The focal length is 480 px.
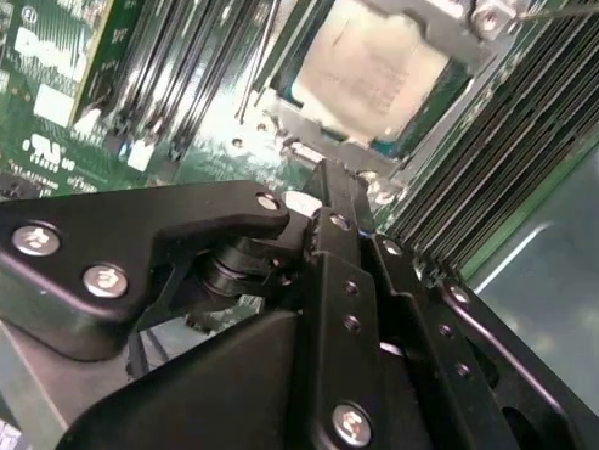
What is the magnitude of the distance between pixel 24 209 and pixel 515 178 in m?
0.173

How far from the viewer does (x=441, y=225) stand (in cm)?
20.1

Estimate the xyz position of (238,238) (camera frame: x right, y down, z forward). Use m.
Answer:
(-0.014, 0.003, 0.109)

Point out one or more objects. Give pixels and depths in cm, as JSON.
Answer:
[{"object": "cpu", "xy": [383, 61], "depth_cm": 16.1}, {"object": "metal-framed socket", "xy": [485, 12], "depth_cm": 15.5}]

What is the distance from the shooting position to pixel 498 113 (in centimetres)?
17.6

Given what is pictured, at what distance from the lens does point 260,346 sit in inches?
3.19

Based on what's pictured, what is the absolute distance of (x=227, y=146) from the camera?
187 mm

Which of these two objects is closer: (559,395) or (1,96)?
(559,395)

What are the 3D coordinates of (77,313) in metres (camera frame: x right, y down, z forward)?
(-0.031, 0.012, 0.067)

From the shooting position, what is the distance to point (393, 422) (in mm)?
79

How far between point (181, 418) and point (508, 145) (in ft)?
0.533

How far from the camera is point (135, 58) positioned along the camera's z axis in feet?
0.546

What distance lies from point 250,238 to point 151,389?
5.0 cm

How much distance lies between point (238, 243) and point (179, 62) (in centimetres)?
8.9

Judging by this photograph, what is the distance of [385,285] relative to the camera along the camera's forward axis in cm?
11.3

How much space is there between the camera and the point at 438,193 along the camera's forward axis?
19.4 centimetres

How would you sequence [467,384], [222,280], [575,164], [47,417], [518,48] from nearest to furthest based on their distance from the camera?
[47,417]
[467,384]
[222,280]
[518,48]
[575,164]

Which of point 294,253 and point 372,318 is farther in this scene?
point 294,253
